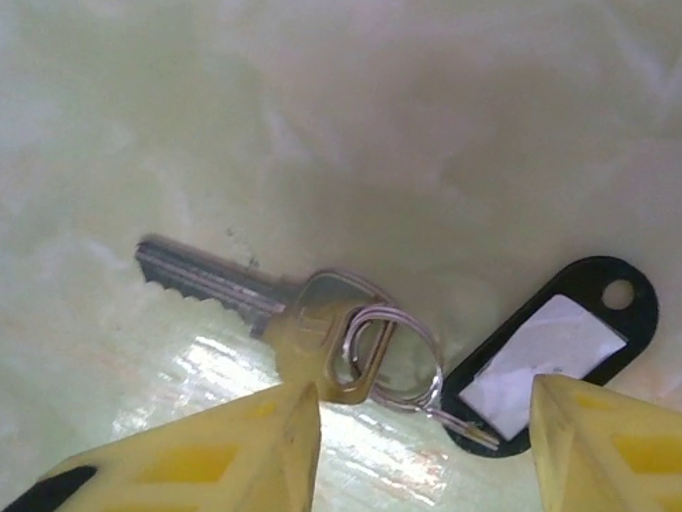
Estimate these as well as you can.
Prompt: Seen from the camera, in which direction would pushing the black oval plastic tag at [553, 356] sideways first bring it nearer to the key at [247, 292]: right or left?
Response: left

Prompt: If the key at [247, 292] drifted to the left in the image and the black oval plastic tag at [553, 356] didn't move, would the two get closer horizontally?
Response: no

